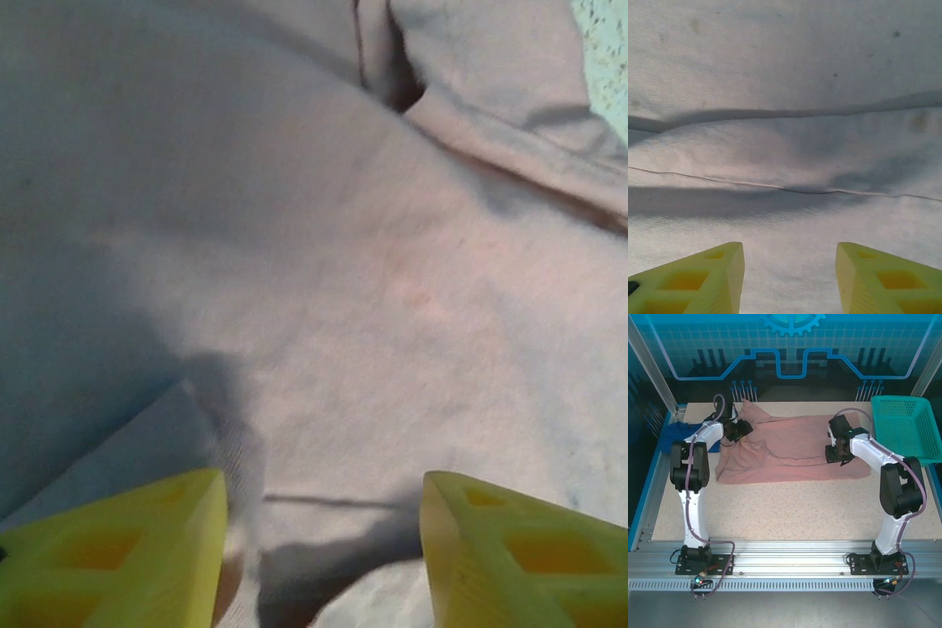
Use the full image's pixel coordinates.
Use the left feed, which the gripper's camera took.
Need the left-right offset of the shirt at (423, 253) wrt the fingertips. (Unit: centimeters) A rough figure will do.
3 cm right
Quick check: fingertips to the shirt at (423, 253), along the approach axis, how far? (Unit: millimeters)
77 mm
